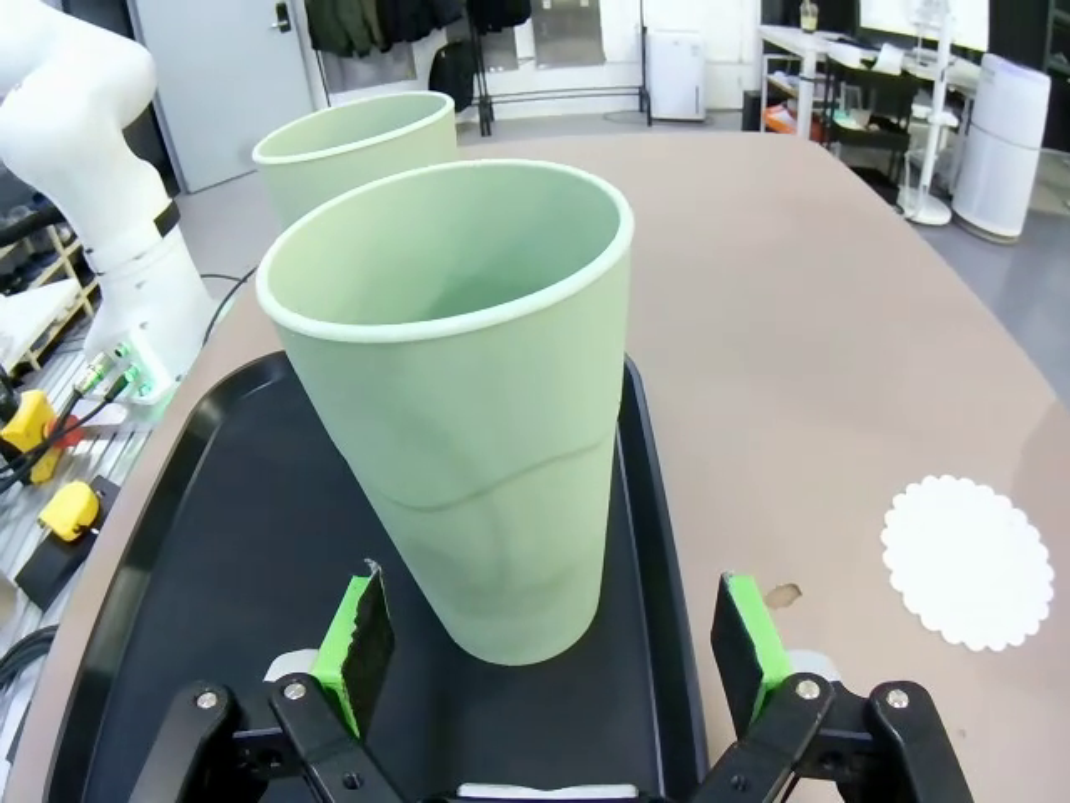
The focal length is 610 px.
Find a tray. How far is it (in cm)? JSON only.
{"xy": [258, 526], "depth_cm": 27.8}
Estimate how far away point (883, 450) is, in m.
0.276
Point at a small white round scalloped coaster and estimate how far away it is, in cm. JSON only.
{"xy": [963, 552], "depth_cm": 22.6}
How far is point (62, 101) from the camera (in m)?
0.342
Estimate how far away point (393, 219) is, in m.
0.160
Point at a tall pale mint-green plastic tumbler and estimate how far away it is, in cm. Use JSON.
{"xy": [492, 475], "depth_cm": 13.0}
